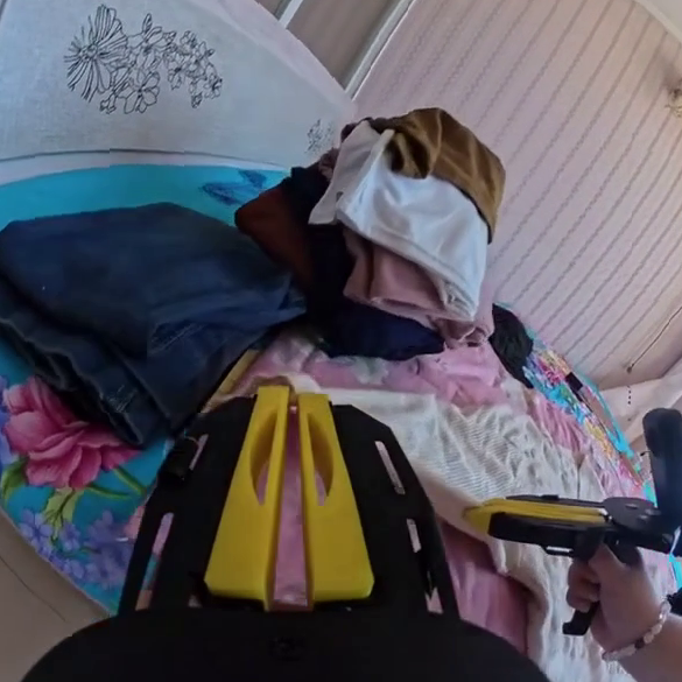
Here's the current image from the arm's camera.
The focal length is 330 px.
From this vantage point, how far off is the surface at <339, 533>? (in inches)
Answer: About 2.6 inches.
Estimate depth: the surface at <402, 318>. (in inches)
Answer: Roughly 16.8 inches from the viewpoint.
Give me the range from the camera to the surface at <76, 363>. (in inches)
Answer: It's about 7.0 inches away.
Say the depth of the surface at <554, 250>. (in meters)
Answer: Somewhere near 1.862 meters.
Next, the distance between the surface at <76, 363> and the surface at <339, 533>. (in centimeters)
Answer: About 21.6 centimeters, straight-line.
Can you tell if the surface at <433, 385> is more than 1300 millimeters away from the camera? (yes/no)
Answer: No.
